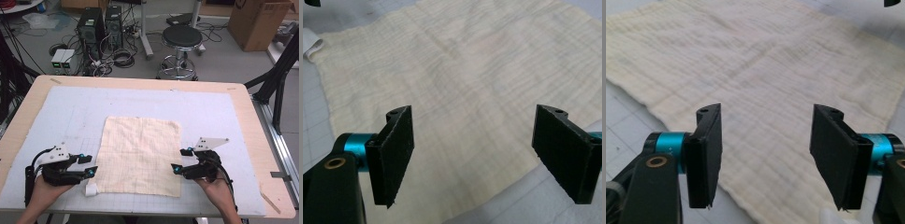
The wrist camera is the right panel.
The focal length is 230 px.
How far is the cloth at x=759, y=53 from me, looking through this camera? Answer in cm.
25.3 centimetres
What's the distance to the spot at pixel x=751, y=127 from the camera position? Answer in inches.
7.2 inches
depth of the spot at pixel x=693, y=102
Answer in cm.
18.9 centimetres
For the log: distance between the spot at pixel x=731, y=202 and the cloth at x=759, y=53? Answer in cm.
16.6 centimetres
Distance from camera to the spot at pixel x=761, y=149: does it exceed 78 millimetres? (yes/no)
Yes
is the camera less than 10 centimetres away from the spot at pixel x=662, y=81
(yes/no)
No
